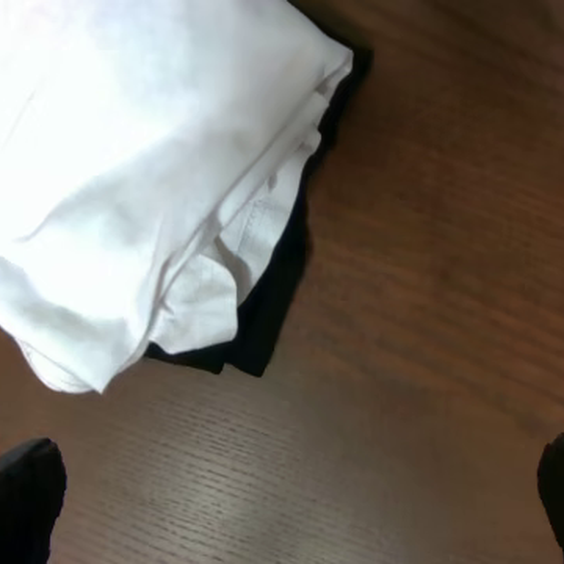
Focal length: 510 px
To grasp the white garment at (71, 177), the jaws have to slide left.
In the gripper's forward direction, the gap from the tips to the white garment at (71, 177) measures 0.15 metres.
